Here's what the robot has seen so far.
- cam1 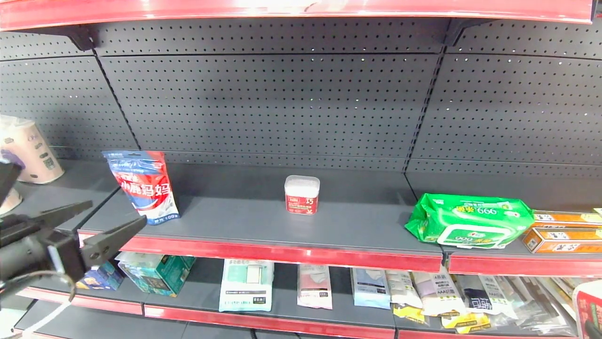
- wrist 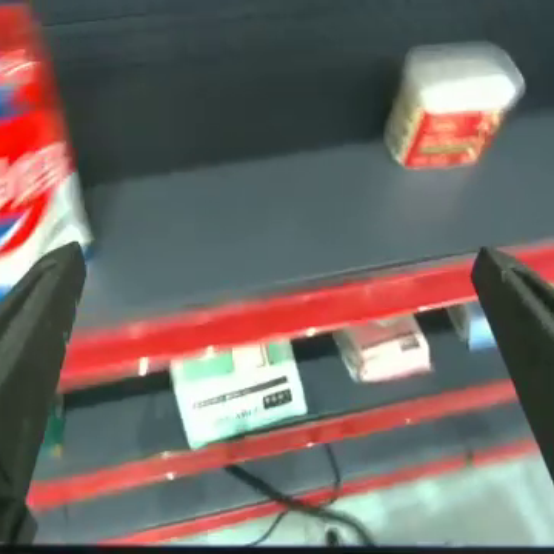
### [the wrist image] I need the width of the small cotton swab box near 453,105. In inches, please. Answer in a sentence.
It measures about 3.4 inches.

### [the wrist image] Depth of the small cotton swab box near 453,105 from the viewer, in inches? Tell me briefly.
About 15.2 inches from the camera.

